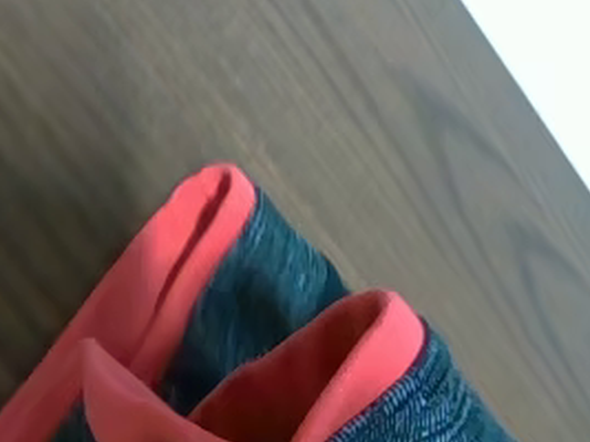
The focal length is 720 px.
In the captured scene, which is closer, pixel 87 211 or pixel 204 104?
pixel 87 211

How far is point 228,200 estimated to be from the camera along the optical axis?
0.209 metres

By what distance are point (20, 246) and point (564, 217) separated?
32.9cm

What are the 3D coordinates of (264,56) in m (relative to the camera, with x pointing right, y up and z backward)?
(-0.013, 0.066, -0.292)

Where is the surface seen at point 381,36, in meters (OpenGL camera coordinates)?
(0.041, 0.089, -0.357)

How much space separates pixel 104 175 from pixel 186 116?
44 millimetres

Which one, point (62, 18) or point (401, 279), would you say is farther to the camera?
point (401, 279)

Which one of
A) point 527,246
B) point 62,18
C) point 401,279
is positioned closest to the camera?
point 62,18

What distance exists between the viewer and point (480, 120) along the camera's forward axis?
1.303 feet

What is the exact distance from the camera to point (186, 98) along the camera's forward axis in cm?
25.6

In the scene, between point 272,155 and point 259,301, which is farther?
point 272,155

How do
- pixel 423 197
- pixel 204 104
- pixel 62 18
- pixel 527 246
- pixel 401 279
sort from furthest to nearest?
pixel 527 246 → pixel 423 197 → pixel 401 279 → pixel 204 104 → pixel 62 18

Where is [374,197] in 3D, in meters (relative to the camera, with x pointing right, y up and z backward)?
(0.033, 0.010, -0.311)

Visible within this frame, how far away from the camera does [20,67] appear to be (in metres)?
0.213

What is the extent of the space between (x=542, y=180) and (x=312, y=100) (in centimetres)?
18.2

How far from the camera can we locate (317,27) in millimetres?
323

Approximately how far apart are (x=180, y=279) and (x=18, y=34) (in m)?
0.093

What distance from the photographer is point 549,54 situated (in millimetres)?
430

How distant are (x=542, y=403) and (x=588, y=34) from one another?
207mm

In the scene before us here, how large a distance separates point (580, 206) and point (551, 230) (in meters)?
0.047

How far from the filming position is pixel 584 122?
0.444 m

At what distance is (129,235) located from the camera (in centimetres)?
22.1

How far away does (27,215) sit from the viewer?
7.85 inches
